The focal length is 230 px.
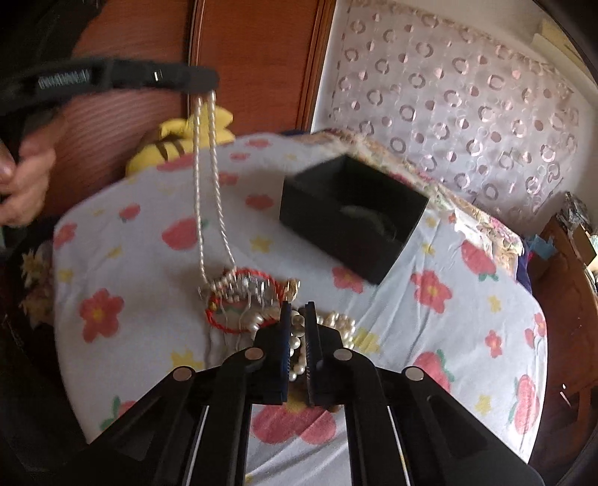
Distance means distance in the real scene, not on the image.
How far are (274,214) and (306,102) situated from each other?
122.9cm

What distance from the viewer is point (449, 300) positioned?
0.210 meters

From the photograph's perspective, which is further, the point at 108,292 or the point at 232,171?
the point at 232,171

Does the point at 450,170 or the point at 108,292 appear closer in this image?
the point at 108,292

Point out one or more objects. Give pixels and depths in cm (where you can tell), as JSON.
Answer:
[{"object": "flowered sheet", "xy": [411, 337], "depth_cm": 17.7}, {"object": "black open box", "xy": [351, 213]}, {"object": "pearl necklace", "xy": [209, 179]}, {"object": "red cord bangle", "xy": [239, 303]}]

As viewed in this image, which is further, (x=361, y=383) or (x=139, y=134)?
(x=139, y=134)

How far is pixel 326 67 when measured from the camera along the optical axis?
1.679 m

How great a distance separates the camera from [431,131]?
4.880ft

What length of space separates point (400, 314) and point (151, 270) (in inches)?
9.26

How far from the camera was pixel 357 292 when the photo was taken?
0.204 m

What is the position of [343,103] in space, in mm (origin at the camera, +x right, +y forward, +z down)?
(429, 1829, -1406)

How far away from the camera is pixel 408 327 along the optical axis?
18.3 centimetres

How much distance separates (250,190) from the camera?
11.54 inches

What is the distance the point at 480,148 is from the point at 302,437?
209.3 cm

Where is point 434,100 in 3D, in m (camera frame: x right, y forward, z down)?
(1.097, 1.313, -1.220)

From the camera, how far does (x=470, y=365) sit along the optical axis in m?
0.156

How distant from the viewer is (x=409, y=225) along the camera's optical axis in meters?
0.260

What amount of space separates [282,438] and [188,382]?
9.8 cm
